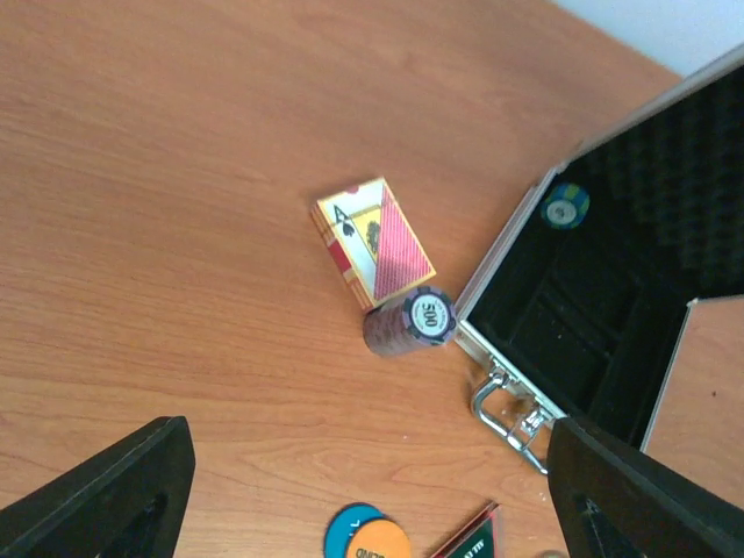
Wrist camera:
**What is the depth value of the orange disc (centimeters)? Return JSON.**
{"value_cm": 30.5}

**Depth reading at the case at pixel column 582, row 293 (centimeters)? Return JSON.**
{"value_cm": 43.6}

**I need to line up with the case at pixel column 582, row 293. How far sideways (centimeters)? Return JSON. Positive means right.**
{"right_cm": 20.4}

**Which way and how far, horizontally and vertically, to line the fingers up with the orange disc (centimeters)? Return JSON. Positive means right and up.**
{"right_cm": 0.7, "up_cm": -21.5}

